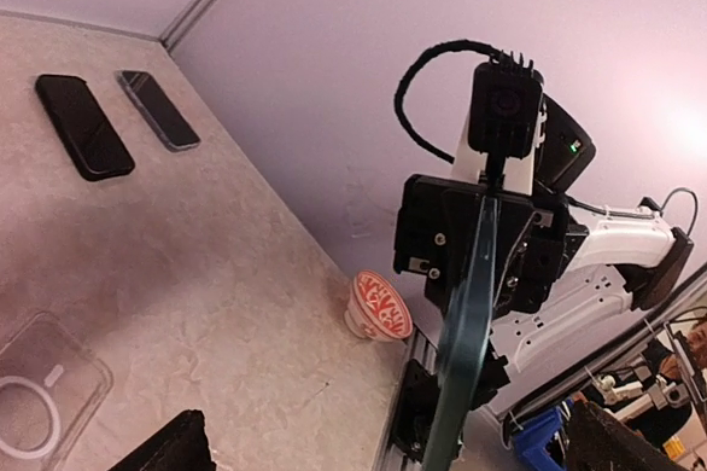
Distance between end-effector fingertips and the phone at (x=93, y=144) (mm)? Number only.
Answer:
429
